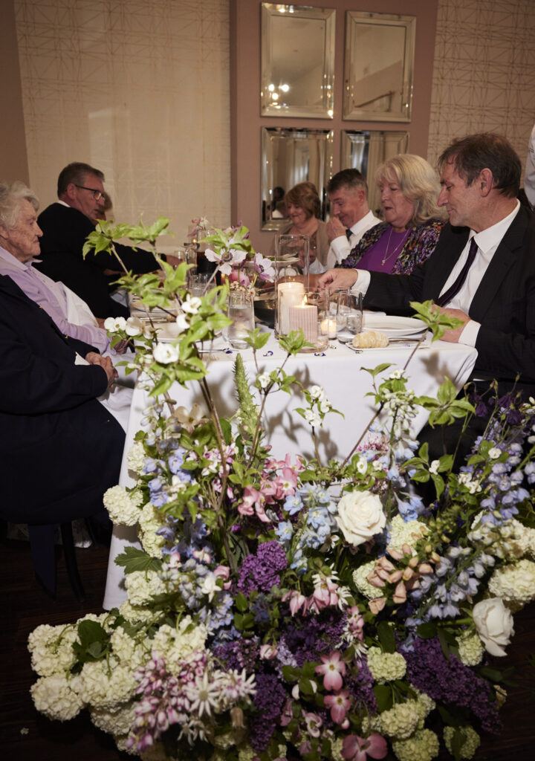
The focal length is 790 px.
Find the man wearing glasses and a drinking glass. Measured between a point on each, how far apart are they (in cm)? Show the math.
Man wearing glasses: pixel (72, 239), depth: about 379.6 cm
Drinking glass: pixel (240, 318), depth: about 216.6 cm
Offset across the image: about 99.9 cm
Depth offset = 379.6 - 216.6 = 163.0 cm
Straight-line distance = sqrt(offset across the image^2 + depth offset^2) = sqrt(99.9^2 + 163.0^2) = 191.2 cm
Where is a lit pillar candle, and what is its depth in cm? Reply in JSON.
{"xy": [287, 302], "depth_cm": 211.9}
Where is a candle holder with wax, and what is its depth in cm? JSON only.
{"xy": [311, 319], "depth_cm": 209.5}
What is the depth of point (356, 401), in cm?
211.3
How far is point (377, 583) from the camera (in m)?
1.657
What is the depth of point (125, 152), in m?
5.094
